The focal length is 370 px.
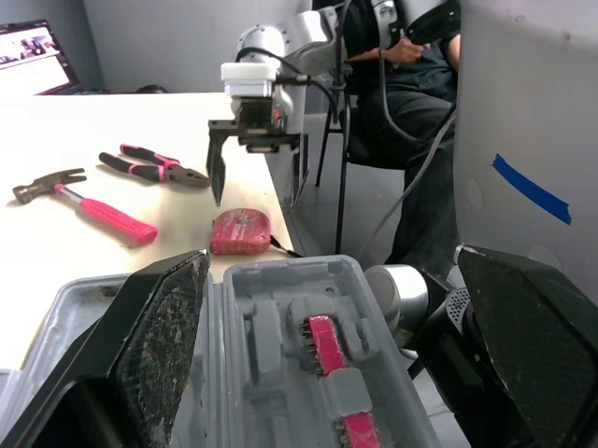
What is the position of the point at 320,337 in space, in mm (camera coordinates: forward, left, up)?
(259, -12, -78)

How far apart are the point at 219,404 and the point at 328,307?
10.6 cm

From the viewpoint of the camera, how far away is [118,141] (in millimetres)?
515

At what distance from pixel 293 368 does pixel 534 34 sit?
227mm

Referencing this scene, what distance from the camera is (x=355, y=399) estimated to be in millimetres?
225

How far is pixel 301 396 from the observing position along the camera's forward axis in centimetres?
23.3

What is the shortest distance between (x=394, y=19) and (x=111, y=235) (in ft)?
1.113

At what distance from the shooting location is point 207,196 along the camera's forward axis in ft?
1.384

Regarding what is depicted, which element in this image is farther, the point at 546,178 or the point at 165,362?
the point at 546,178

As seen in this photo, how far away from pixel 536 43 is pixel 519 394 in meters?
0.152

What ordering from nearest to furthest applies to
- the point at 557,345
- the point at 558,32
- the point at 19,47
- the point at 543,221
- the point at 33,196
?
the point at 557,345 → the point at 558,32 → the point at 543,221 → the point at 33,196 → the point at 19,47

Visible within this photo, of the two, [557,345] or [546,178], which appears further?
[546,178]

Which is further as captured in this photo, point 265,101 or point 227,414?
point 265,101

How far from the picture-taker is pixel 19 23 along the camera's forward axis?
0.919 meters

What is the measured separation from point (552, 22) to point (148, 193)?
1.283 ft

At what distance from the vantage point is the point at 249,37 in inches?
13.55

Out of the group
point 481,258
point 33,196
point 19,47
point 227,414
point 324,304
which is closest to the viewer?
point 481,258

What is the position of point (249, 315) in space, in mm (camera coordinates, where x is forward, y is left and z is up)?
(280, 40, -67)

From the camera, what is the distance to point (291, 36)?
355mm

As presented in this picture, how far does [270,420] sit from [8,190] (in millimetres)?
399

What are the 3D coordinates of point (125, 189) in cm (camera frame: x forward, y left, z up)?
(42.1, 20.5, 4.3)

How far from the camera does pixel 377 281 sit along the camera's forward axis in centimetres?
41.9

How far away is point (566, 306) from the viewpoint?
0.065 meters
